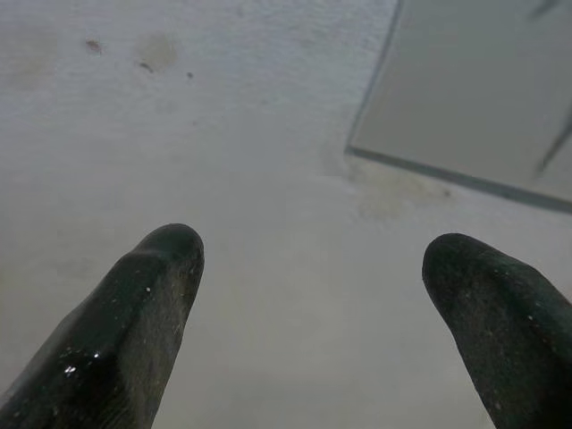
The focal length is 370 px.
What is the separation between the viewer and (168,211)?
27.5cm

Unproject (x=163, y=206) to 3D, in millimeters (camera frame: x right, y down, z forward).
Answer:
(-97, -5, 273)

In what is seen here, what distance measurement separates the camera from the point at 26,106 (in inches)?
9.17

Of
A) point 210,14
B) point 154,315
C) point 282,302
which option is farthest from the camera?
point 282,302

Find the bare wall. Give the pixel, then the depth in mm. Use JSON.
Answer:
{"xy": [269, 162], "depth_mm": 266}

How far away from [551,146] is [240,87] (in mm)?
240

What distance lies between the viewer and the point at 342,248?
0.306 meters

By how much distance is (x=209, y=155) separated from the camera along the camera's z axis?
0.260 metres

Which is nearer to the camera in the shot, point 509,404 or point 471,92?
point 509,404

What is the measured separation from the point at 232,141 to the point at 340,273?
0.480 ft

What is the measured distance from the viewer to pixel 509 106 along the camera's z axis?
26.3 centimetres

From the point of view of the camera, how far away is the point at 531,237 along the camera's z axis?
319mm

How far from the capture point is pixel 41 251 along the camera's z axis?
27.9 cm

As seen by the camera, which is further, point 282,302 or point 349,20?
point 282,302

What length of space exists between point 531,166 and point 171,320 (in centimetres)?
30.7

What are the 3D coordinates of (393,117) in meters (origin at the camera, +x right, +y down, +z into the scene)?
(0.072, -0.068, 0.260)

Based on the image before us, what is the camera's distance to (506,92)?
0.257m

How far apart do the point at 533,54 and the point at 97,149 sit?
30.4 centimetres
